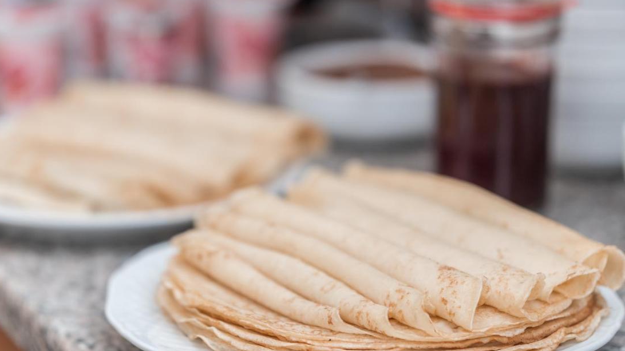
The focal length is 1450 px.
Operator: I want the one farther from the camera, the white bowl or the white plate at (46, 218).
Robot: The white bowl.
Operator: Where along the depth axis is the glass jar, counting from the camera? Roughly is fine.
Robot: 38 inches.
